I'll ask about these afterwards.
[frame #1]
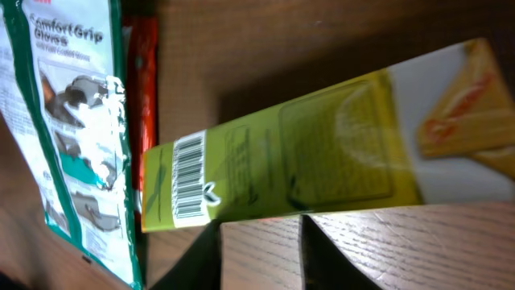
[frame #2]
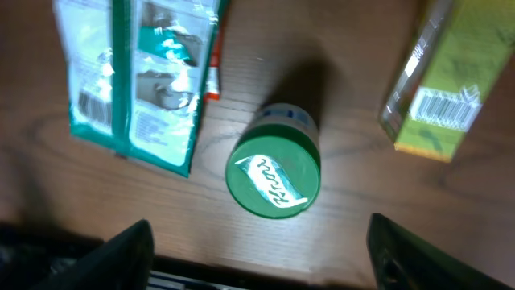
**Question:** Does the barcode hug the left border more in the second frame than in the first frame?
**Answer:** no

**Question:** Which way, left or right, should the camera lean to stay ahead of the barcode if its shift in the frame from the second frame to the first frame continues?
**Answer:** left

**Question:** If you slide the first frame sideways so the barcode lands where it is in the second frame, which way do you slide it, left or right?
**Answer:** right

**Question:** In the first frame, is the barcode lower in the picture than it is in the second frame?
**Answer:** yes

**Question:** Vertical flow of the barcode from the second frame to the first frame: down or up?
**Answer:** down

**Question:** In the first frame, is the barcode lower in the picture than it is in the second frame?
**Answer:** yes

